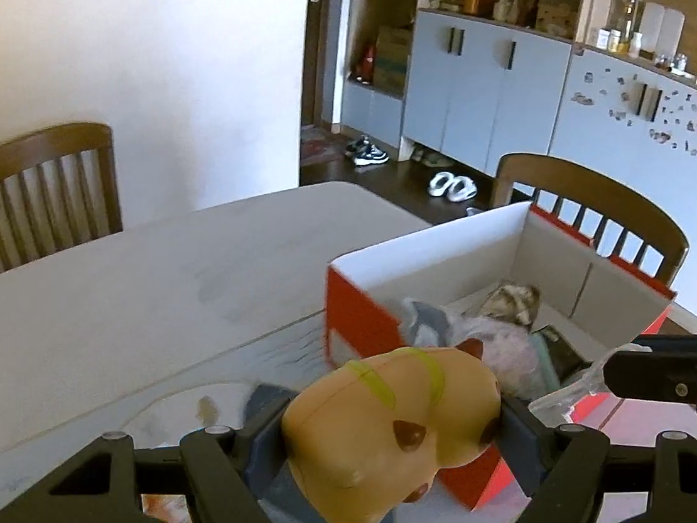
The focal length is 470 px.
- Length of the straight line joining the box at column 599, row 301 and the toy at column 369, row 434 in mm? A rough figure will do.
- 446 millimetres
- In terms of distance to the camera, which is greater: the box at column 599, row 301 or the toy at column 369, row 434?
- The box
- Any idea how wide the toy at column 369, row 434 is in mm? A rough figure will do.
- 41 millimetres
